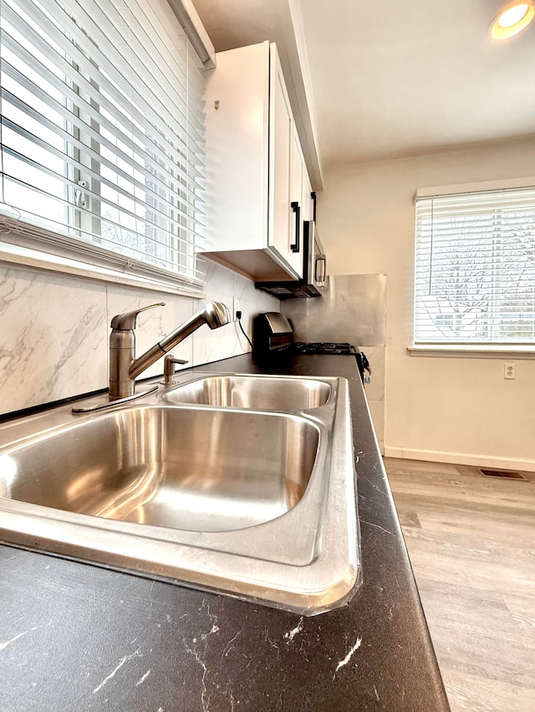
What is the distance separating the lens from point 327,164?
9.09 ft

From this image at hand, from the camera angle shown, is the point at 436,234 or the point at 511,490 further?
the point at 436,234

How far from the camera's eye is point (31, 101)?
0.69 metres

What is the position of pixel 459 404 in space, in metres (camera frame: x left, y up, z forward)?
(-1.59, -0.40, 2.72)

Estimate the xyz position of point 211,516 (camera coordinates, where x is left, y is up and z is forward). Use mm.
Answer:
(116, -334, 684)

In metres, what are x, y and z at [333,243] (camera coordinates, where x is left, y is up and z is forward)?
(-0.58, 1.00, 2.92)

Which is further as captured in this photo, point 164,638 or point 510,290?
point 510,290

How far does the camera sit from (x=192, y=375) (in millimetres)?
1217

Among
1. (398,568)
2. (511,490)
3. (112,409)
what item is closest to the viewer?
(398,568)

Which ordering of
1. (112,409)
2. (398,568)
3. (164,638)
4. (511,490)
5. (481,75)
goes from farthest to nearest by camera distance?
(511,490) > (481,75) > (112,409) > (398,568) > (164,638)

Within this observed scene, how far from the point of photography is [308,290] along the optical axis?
2.51 metres

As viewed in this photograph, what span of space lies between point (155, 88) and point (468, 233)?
2549 millimetres

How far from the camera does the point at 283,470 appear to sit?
2.37 feet

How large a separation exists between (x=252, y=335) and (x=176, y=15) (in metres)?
1.53

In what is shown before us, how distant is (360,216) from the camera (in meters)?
2.83

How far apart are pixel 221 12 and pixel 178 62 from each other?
0.33m

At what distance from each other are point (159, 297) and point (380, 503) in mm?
973

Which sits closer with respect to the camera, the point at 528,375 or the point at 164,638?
the point at 164,638

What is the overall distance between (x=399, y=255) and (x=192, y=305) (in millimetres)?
2102

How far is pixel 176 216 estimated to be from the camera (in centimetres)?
124

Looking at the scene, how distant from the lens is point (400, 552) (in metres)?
0.31

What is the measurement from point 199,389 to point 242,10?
4.58 feet

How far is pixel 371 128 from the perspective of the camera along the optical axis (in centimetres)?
229
